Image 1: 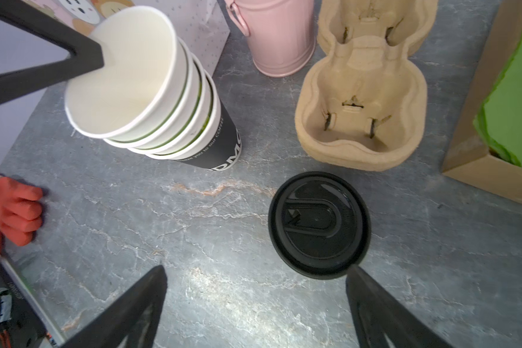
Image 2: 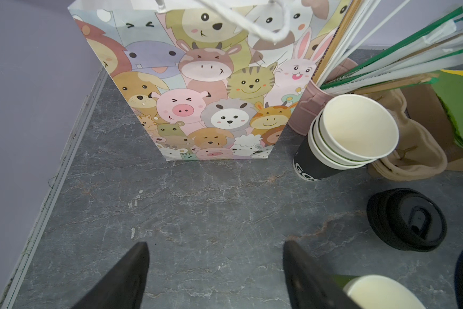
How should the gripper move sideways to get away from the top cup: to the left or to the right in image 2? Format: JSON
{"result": "left"}

